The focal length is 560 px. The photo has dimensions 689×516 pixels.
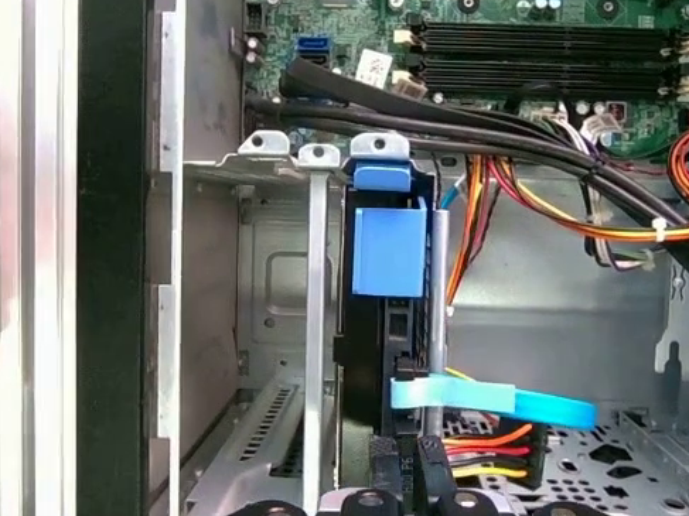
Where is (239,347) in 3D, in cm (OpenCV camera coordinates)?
(-6.0, 5.1, 32.9)

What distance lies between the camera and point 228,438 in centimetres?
24.1

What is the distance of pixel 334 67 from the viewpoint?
0.301 meters

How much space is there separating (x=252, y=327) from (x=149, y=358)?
169mm

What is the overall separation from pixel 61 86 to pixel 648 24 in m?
0.334

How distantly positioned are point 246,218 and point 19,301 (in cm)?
15.0

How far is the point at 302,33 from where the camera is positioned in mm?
300

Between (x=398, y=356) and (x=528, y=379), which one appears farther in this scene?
(x=528, y=379)

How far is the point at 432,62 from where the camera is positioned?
0.291 meters

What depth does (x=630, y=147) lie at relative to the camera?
0.293 m

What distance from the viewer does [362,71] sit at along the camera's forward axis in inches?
9.21

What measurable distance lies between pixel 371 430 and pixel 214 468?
74mm

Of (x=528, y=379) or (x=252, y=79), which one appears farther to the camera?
(x=528, y=379)

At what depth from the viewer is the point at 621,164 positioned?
0.293 m

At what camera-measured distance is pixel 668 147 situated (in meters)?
0.280

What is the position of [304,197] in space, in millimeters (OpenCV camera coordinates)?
(-22, -35, 323)

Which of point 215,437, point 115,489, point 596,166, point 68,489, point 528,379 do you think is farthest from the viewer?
point 68,489

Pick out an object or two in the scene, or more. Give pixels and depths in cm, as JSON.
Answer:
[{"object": "disk", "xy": [385, 301], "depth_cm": 17.2}, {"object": "drive cage", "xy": [283, 314], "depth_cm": 32.8}]
